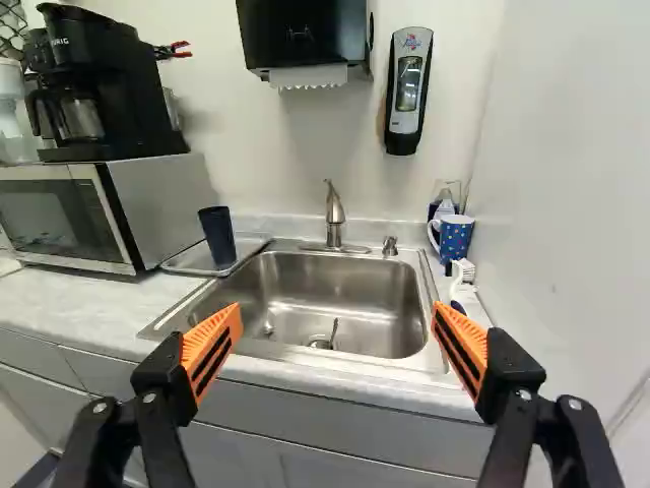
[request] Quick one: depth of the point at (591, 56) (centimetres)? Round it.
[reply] It's roughly 29 centimetres from the lens.
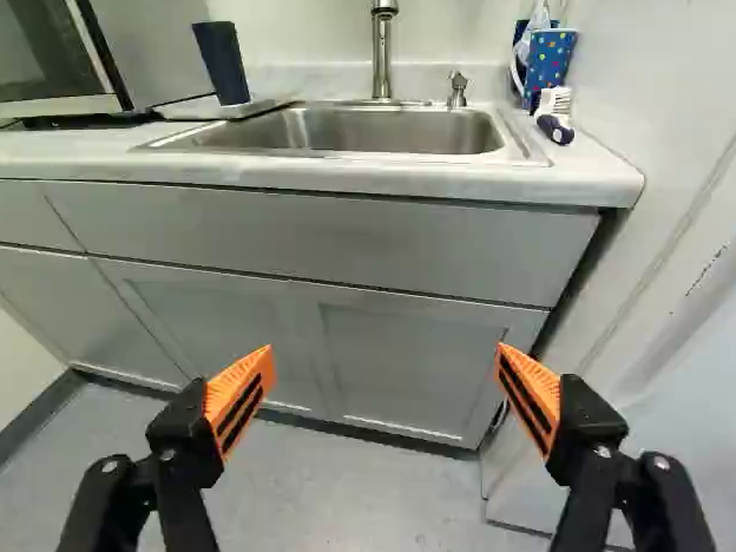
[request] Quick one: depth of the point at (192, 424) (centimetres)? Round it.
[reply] It's roughly 11 centimetres from the lens.
